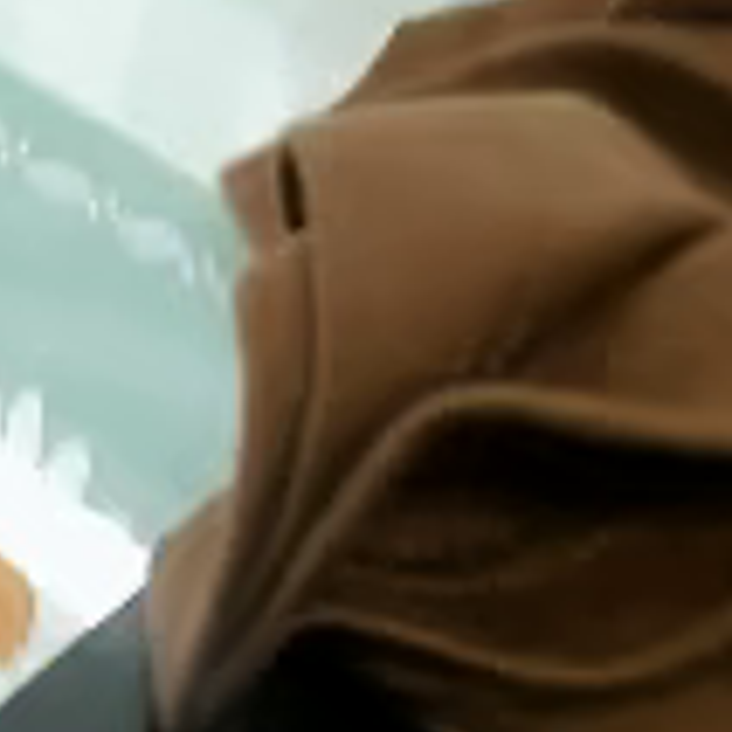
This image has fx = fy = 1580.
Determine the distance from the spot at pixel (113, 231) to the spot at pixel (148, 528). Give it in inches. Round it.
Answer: 3in
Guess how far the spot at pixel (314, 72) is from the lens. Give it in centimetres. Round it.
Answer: 36cm
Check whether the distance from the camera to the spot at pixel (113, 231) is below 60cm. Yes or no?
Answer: yes
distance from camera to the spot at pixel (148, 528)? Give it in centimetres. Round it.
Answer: 40cm
